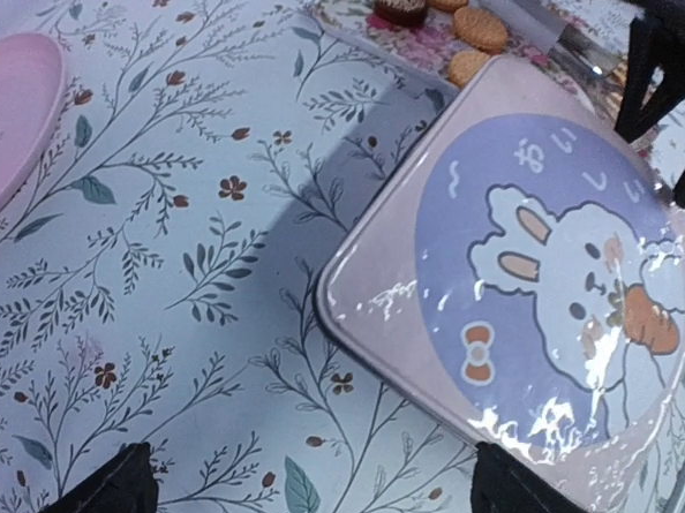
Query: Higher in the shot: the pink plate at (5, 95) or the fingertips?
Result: the pink plate at (5, 95)
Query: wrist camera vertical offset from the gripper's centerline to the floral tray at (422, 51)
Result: 12.6 cm up
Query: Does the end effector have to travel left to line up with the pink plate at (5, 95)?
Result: yes
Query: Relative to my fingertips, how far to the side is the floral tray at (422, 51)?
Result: 8.2 cm right
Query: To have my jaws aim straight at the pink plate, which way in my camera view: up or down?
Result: up
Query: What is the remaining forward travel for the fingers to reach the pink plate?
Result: 21.1 cm
